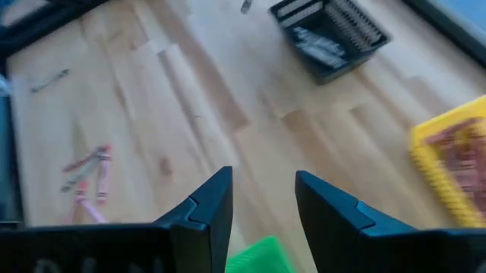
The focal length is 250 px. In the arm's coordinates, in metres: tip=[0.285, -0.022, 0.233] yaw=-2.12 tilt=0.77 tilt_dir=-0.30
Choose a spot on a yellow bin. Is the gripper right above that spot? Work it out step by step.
Yellow bin: at (468, 215)
Going straight down, the gripper lands at: (298, 217)
Offset right in the picture ≈ 0.177 m
Offset up in the picture ≈ -0.004 m
Picture right, in the arm's axes = (cos(yaw), sin(yaw)) = (cos(-2.12), sin(-2.12)) = (-0.522, -0.853)
Picture up, in the arm's axes = (-sin(yaw), cos(yaw)) = (0.853, -0.522)
Move = offset right × picture right + offset up × picture up = 0.177 × (-0.522, -0.853) + (-0.004) × (0.853, -0.522) = (-0.096, -0.149) m
Goal = tip + move = (0.285, -0.022) + (-0.096, -0.149) = (0.189, -0.171) m
Distance to move = √((-0.096)² + (-0.149)²) = 0.177 m
Lined up (within 0.02 m)? 0.177 ≥ 0.02, so no
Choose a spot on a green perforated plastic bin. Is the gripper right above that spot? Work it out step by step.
Green perforated plastic bin: at (263, 258)
Going straight down, the gripper lands at: (298, 217)
Offset right in the picture ≈ -0.047 m
Offset up in the picture ≈ -0.052 m
Picture right, in the arm's axes = (cos(yaw), sin(yaw)) = (cos(-2.12), sin(-2.12)) = (-0.522, -0.853)
Picture up, in the arm's axes = (-sin(yaw), cos(yaw)) = (0.853, -0.522)
Move = offset right × picture right + offset up × picture up = -0.047 × (-0.522, -0.853) + (-0.052) × (0.853, -0.522) = (-0.020, 0.067) m
Goal = tip + move = (0.285, -0.022) + (-0.020, 0.067) = (0.265, 0.045) m
Distance to move = √((-0.020)² + 0.067²) = 0.070 m
Lined up (within 0.02 m)? 0.070 ≥ 0.02, so no
